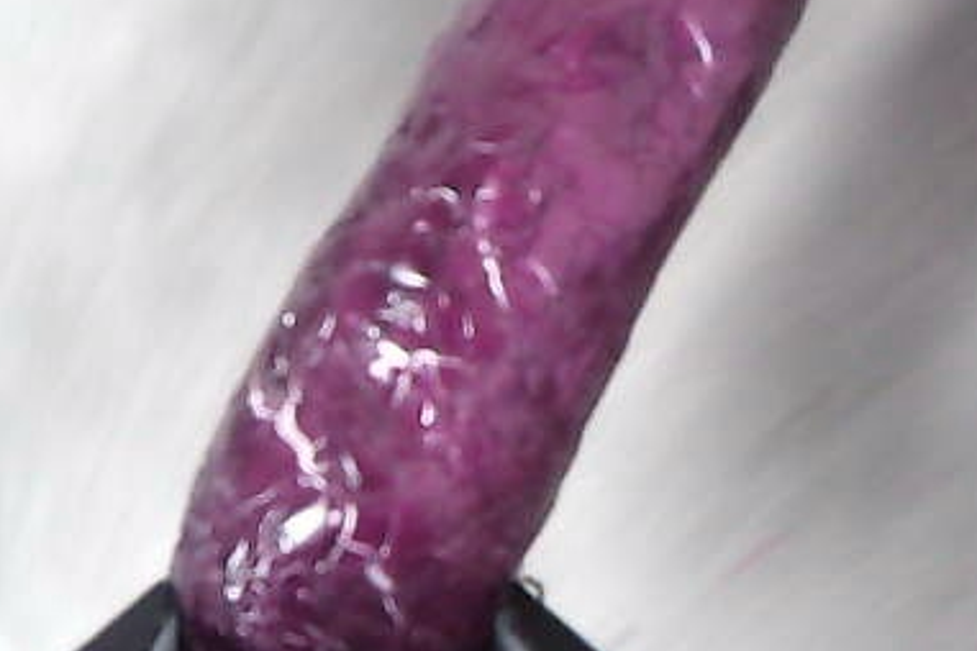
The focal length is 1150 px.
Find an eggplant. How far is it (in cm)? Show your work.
Location: (524, 313)
Edges: (345, 216), (621, 351)
Apparent span = √((621 − 345)² + (351 − 216)²) = 307 px
Physical span ≈ 3.1 cm
Distance from the camera = focal length × physical span / apparent span = 1150 × 3.1 / 307 = 11.6 cm
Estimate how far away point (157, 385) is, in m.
0.274
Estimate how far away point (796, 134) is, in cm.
22.1
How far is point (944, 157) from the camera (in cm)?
21.1
